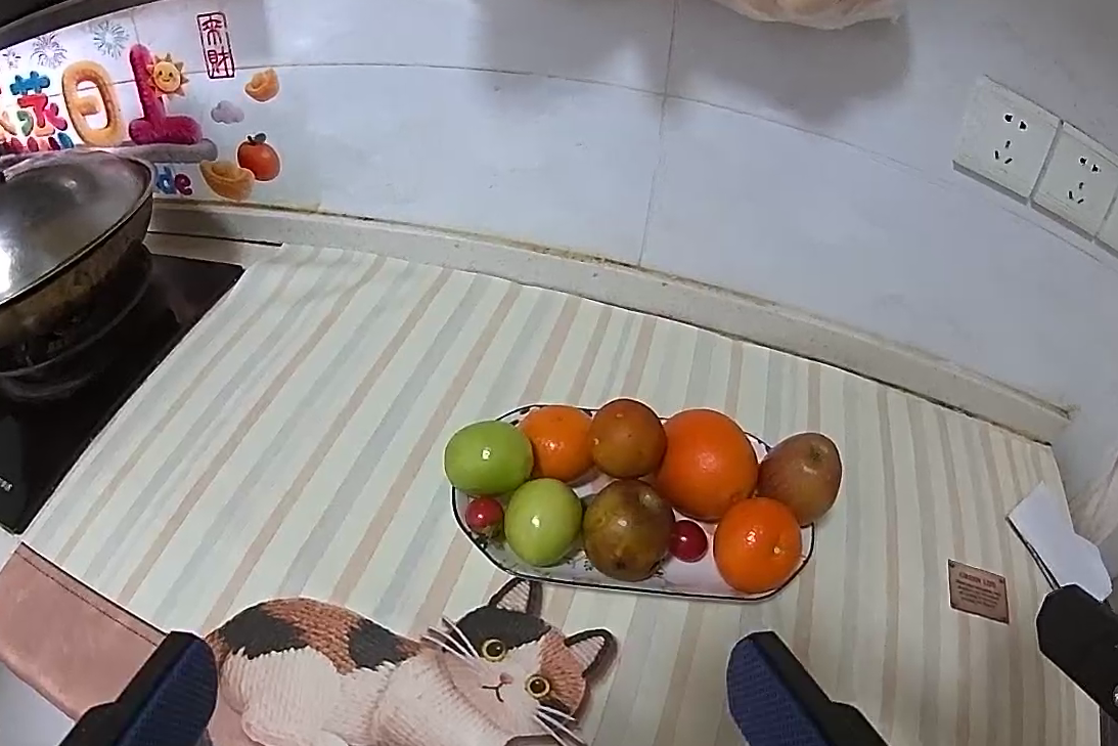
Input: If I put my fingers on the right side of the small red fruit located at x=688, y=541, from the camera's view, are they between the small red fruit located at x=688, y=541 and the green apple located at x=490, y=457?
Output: no
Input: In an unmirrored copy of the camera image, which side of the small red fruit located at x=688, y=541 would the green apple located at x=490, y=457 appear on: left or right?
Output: left
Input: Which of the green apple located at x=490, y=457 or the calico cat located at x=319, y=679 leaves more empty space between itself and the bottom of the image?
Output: the green apple
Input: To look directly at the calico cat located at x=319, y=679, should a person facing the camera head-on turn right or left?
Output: right
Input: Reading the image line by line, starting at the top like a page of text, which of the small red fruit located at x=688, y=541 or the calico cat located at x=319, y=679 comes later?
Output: the calico cat
